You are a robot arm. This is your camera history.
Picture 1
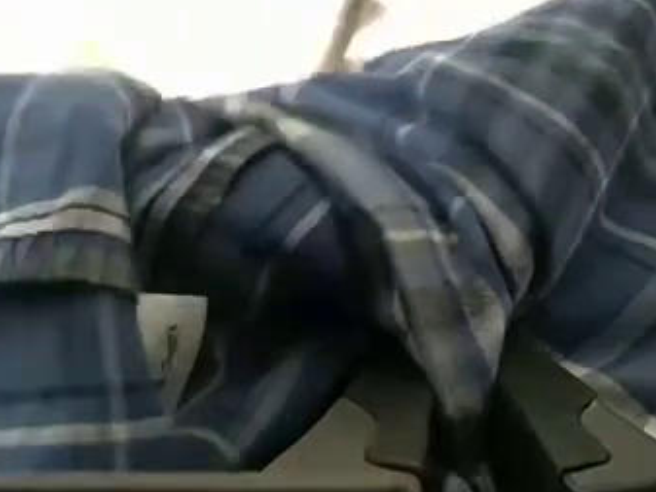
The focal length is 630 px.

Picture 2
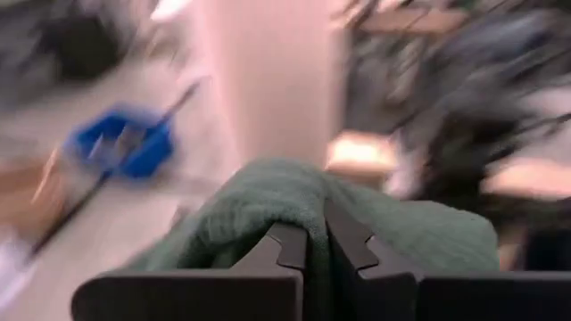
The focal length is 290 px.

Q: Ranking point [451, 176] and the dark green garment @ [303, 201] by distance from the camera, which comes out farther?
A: point [451, 176]
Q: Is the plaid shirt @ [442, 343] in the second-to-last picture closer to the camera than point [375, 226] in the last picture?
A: yes
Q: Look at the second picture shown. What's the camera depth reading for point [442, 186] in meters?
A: 0.319 m
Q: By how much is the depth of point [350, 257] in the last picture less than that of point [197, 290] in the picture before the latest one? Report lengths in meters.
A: 0.040 m
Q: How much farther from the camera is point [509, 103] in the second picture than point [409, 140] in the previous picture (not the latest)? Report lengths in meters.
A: 0.201 m
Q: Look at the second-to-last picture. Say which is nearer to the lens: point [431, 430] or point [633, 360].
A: point [431, 430]
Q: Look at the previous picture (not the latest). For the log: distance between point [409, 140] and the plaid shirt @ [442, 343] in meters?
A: 0.033 m
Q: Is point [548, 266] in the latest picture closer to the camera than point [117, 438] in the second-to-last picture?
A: no
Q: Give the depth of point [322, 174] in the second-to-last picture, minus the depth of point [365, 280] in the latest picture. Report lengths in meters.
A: 0.038 m
